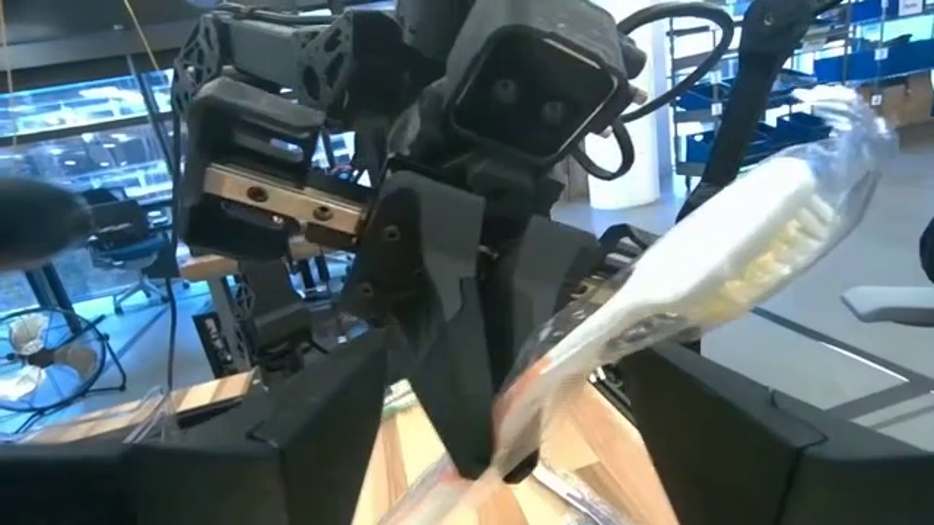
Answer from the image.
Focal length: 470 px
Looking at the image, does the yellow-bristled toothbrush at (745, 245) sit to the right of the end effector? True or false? True.
